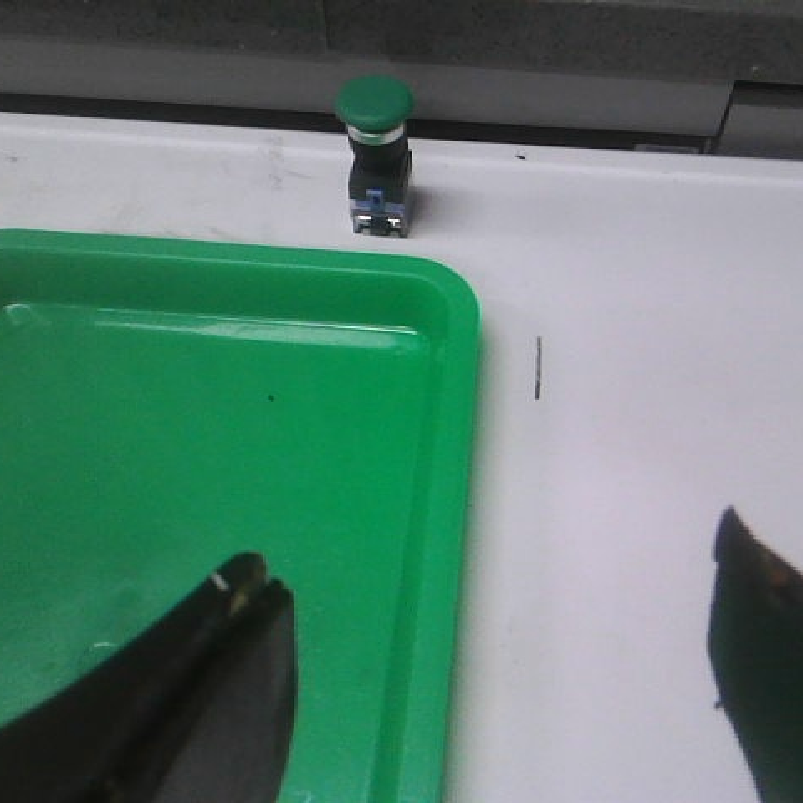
**Relative to my fingertips, how far to the side is the green button in cm? Round it. Tell me briefly.**
Approximately 6 centimeters to the left.

**how far ahead along the gripper direction is the green button
Report lengths in cm. Round it. Tell me briefly.**
Roughly 32 centimeters.

**on the wrist cam picture how far up or down is the green button from where the fingers aim
Report lengths in cm. Round it. Tell me briefly.**
Move 6 centimeters up.

